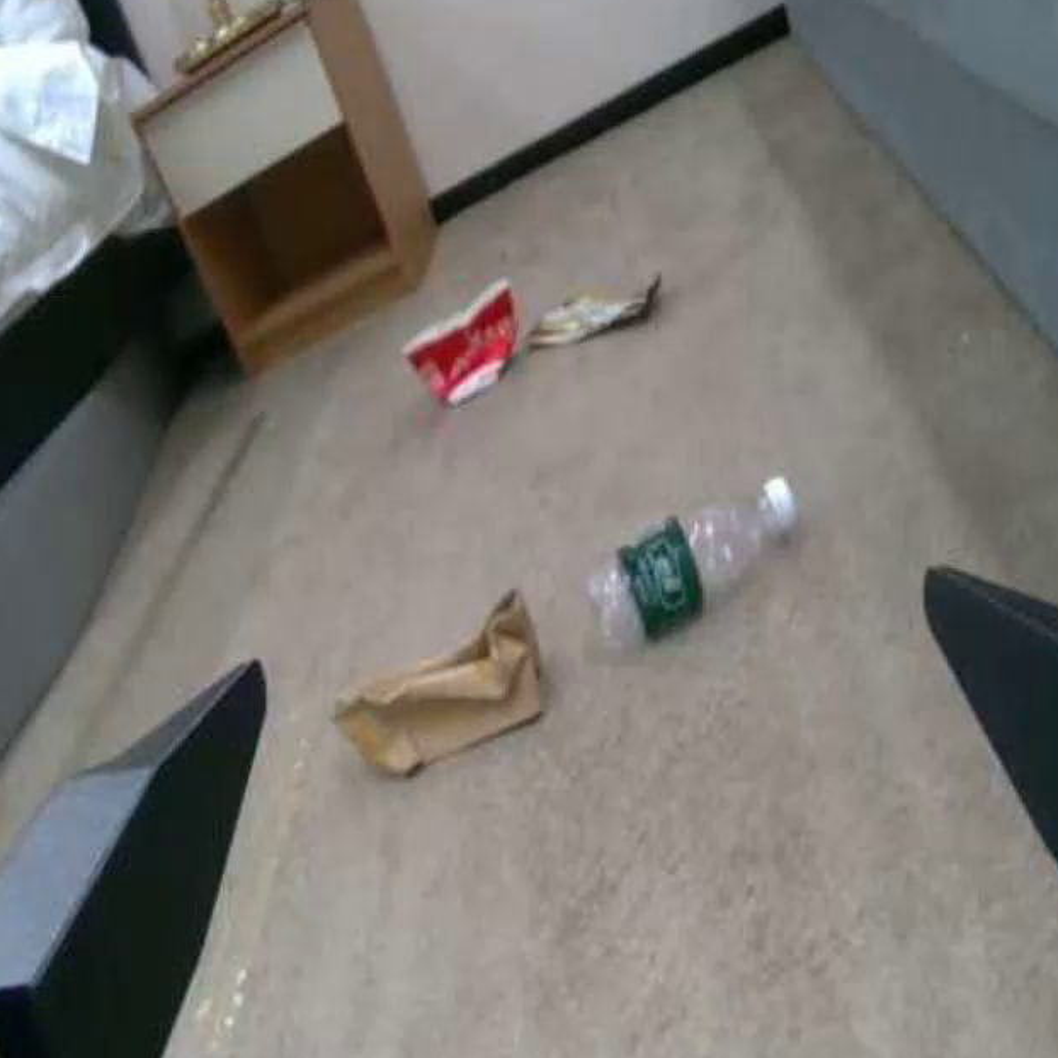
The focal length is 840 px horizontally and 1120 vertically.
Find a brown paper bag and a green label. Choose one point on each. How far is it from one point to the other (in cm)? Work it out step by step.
Brown paper bag: at (429, 713), depth ~ 67.8 cm
Green label: at (660, 568), depth ~ 64.6 cm
Gap across the image ~ 20.4 cm
Depth gap = 67.8 - 64.6 = 3.2 cm
Straight-line distance = sqrt(gap across the image**2 + depth gap**2) = sqrt(20.4**2 + 3.2**2) = 20.6 cm
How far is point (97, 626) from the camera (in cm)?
117.5
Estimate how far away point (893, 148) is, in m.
1.030
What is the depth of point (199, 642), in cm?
101.2
